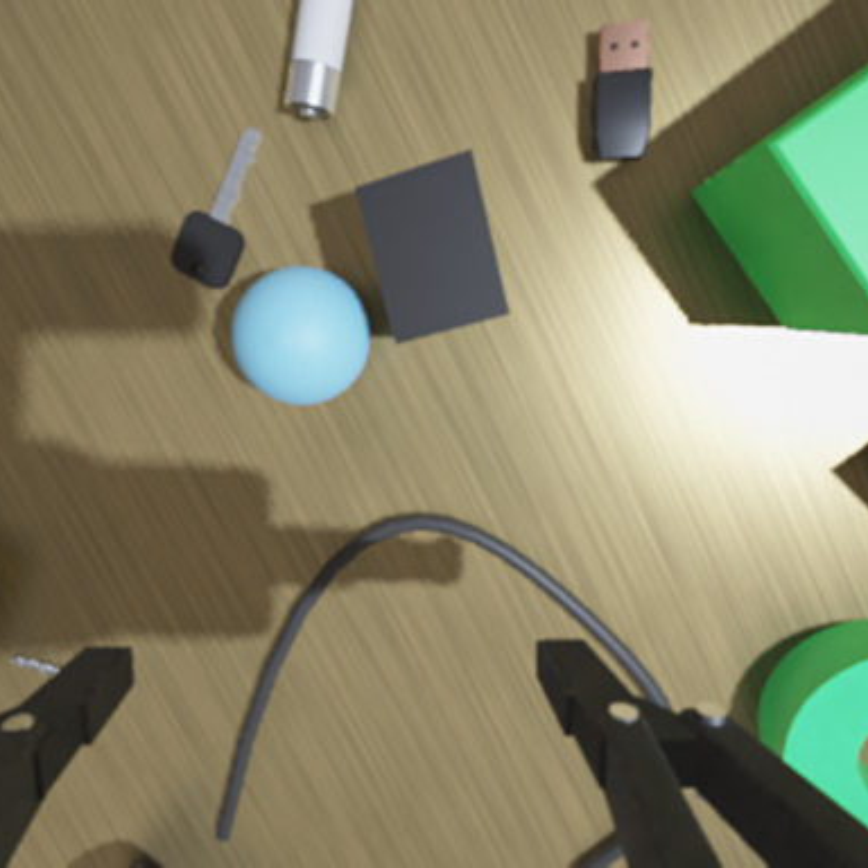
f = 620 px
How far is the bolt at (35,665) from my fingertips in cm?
about 16.7 cm

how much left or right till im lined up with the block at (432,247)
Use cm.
right by 2.3 cm

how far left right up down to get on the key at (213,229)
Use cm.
left by 4.2 cm, up by 10.7 cm

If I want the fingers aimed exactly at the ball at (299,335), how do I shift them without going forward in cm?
left by 1.1 cm, up by 7.3 cm

